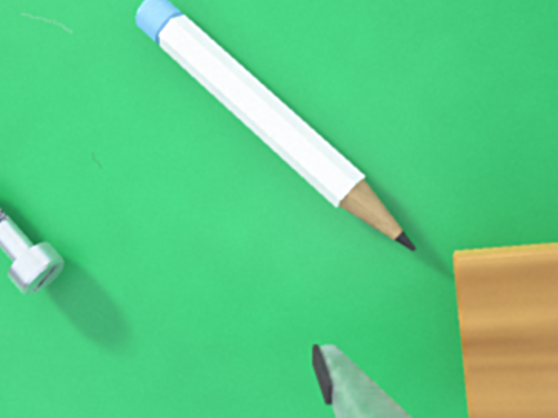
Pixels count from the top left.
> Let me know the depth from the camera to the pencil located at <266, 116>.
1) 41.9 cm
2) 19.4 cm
2)
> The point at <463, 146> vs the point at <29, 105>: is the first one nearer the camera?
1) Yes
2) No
1)
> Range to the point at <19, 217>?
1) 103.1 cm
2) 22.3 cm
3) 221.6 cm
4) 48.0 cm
2)
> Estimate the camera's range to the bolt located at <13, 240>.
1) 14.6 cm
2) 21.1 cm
2)
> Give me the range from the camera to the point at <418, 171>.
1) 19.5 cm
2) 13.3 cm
1)
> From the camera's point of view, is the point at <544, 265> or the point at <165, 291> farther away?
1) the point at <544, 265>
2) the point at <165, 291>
2)
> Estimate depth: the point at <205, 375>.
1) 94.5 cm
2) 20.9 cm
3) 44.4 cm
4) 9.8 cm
2)
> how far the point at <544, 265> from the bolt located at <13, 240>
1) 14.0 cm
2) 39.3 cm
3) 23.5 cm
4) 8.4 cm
1)
